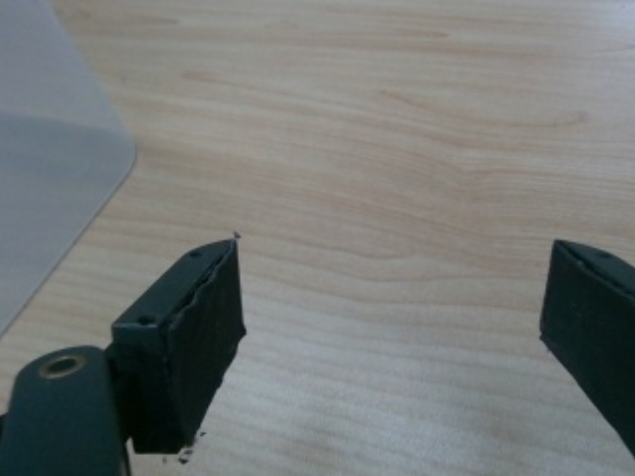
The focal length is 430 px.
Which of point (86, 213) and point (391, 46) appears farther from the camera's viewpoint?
point (391, 46)

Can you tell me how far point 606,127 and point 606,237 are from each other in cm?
6.2

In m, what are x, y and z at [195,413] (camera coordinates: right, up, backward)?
(-0.021, -0.030, -0.076)

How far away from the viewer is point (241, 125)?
22.1 cm

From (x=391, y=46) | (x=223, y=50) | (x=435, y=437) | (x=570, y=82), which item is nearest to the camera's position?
(x=435, y=437)

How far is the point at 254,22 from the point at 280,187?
14.5 cm

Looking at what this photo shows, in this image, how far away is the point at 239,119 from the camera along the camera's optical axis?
223 millimetres

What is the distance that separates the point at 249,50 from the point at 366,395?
212 mm

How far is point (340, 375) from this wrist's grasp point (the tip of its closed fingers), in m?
0.049

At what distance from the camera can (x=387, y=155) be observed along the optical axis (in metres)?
0.193

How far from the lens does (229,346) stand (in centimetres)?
9.4

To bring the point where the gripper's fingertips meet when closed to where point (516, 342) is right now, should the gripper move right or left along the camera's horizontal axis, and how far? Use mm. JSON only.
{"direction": "right", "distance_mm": 47}

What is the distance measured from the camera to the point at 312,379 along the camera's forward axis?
141 mm

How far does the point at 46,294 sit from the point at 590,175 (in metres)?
0.225

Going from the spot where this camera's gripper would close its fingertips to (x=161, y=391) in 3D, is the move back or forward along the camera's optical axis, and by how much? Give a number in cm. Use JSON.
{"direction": "back", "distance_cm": 4.2}

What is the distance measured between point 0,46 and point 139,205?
0.073 m

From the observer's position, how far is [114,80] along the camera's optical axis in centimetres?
26.3

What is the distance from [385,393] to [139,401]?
0.085 m

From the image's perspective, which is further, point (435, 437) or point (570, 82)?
point (570, 82)

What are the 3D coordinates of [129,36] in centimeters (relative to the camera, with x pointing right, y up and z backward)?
(-12.2, 13.2, -29.1)

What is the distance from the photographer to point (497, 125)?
194 mm

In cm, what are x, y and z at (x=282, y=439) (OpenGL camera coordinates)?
(-1.0, -6.1, -13.2)

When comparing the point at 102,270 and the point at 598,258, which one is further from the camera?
the point at 102,270

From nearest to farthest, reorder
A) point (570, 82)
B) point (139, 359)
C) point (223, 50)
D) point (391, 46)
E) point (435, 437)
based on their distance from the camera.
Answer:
1. point (139, 359)
2. point (435, 437)
3. point (570, 82)
4. point (391, 46)
5. point (223, 50)

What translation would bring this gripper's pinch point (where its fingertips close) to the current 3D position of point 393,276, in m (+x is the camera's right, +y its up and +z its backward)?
(0.010, -0.008, -0.046)

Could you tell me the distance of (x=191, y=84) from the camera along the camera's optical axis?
0.814 feet

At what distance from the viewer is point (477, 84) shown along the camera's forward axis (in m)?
0.212
